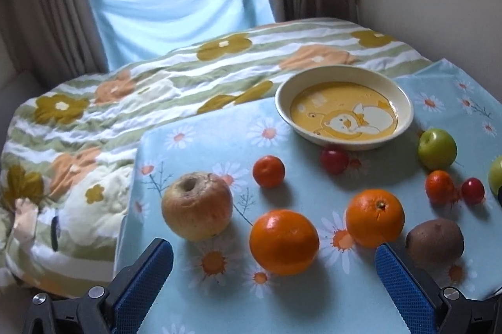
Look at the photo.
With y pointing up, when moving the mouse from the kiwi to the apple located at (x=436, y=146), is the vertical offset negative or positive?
positive
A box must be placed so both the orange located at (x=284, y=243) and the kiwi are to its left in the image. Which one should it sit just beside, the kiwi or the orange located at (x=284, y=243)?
the kiwi
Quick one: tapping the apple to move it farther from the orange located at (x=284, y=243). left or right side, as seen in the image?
left
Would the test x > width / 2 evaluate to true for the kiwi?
yes
